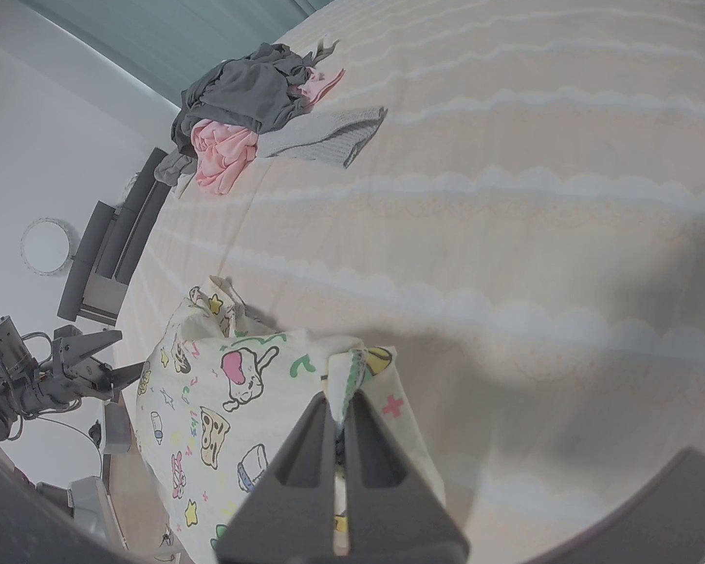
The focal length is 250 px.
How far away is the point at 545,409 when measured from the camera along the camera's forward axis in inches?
3.61

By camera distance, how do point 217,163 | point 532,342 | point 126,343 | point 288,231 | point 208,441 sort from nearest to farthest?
point 532,342, point 208,441, point 288,231, point 217,163, point 126,343

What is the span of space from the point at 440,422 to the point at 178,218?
671 mm

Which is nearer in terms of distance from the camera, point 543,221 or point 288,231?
point 543,221

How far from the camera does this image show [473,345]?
11.9 cm

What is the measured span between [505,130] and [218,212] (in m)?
0.398

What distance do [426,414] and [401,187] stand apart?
146mm

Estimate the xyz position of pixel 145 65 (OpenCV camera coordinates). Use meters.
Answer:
(-1.608, -1.671, 1.146)

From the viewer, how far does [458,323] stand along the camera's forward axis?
0.127 m

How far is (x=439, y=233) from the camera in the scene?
0.485ft

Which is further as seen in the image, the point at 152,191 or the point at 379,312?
the point at 152,191

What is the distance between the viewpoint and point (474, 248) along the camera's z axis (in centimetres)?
13.3

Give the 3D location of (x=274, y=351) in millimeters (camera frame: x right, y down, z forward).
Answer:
(-37, 34, 118)

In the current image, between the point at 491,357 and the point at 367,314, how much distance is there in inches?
2.97

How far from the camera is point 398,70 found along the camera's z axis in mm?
226

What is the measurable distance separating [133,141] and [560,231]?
8.681 ft

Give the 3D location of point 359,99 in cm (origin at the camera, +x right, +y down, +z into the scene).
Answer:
(1.1, -20.9, 24.8)

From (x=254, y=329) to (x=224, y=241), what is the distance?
0.564 feet

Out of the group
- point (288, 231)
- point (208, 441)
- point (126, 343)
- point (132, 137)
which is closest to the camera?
point (208, 441)

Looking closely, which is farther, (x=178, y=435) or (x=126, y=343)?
(x=126, y=343)

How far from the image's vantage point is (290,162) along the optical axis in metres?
0.286

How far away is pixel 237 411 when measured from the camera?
0.128 metres

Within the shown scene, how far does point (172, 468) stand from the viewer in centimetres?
16.0
